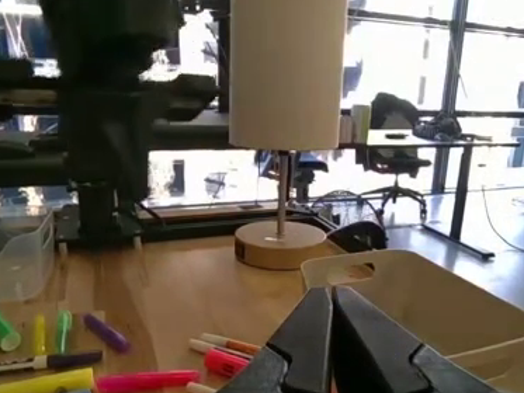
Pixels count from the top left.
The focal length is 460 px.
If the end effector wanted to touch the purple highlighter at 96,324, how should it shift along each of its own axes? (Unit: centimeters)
left: 21.4 centimeters, down: 20.4 centimeters, forward: 30.8 centimeters
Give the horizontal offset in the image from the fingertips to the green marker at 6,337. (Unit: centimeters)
left: 28.4 centimeters
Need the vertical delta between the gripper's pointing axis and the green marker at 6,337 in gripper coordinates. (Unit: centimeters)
down: 19.4 centimeters
